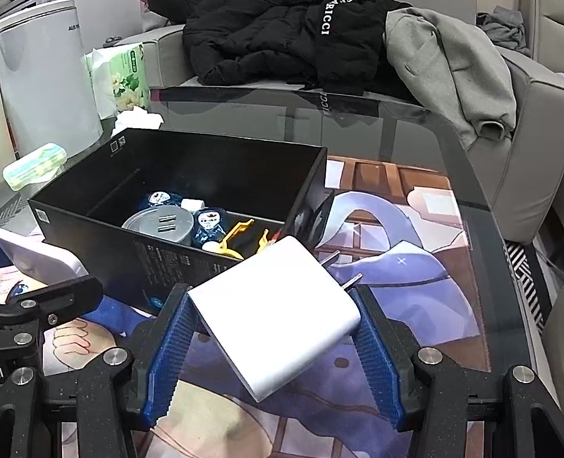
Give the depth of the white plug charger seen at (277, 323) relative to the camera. 9.7cm
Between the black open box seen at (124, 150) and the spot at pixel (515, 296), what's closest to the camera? the spot at pixel (515, 296)
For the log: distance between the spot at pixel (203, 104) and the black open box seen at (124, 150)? 30.3cm
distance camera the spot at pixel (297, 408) 15.7cm
